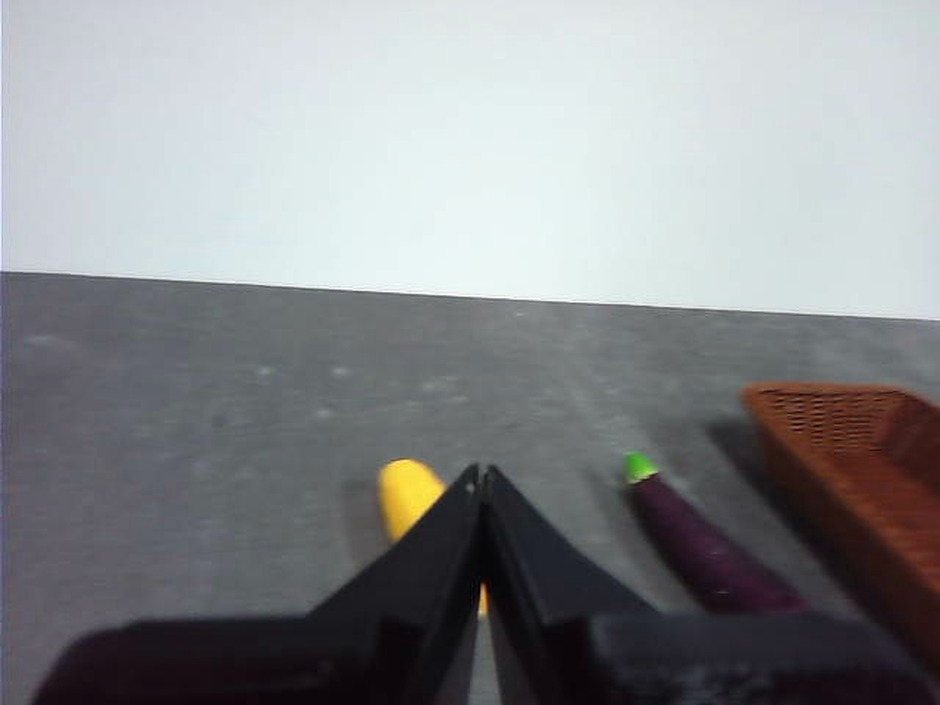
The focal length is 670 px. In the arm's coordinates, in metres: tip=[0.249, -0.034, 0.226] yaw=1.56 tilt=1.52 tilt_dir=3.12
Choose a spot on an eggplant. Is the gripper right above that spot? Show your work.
Eggplant: at (704, 542)
Where the gripper would land: below the image
Offset right in the image ≈ 0.170 m
Offset up in the image ≈ 0.228 m
Image right, in the arm's axes = (cos(yaw), sin(yaw)) = (cos(1.56), sin(1.56)) = (0.011, 1.000)
Image up, in the arm's axes = (-sin(yaw), cos(yaw)) = (-1.000, 0.011)
Move = offset right × image right + offset up × image up = 0.170 × (0.011, 1.000) + 0.228 × (-1.000, 0.011) = (-0.226, 0.173) m
Goal = tip + move = (0.249, -0.034) + (-0.226, 0.173) = (0.023, 0.139) m
Length of the move = √((-0.226)² + 0.173²) = 0.285 m
Lined up (within 0.02 m)? 0.285 ≥ 0.02, so no
